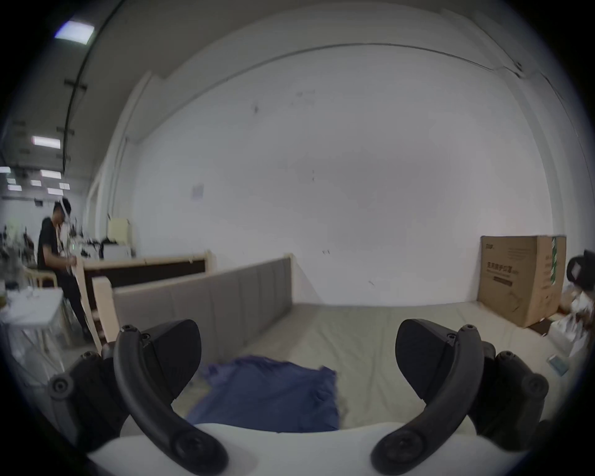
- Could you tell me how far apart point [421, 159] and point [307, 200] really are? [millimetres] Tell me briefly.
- Around 944 mm, point to point.
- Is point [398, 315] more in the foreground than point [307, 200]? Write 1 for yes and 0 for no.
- 1
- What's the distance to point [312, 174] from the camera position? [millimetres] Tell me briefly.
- Close to 1299 mm.
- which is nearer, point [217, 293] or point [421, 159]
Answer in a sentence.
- Point [217, 293] is the nearer one.
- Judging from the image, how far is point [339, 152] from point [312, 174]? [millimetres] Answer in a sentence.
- It's about 274 mm.
